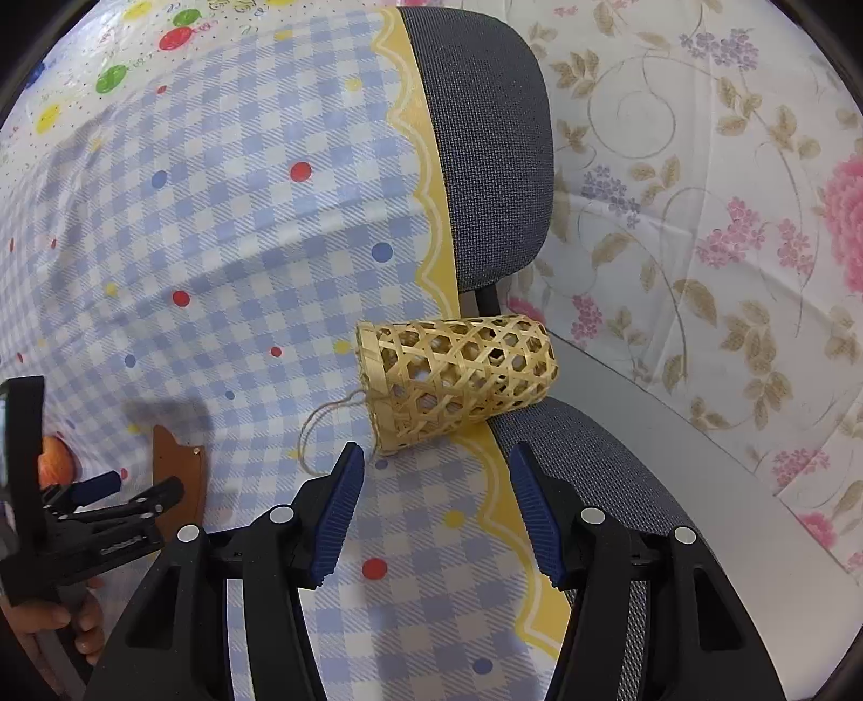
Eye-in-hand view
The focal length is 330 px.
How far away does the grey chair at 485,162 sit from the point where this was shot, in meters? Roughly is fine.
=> The grey chair at 485,162 appears at a camera distance of 0.20 meters.
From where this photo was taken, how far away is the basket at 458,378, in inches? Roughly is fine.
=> Along the camera's viewing axis, the basket at 458,378 is 8 inches out.
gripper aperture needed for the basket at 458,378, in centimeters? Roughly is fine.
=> Side to side, the width of the basket at 458,378 is about 7 centimeters.
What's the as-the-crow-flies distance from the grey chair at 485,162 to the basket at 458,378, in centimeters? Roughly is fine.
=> From the grey chair at 485,162 to the basket at 458,378 it is 16 centimeters.
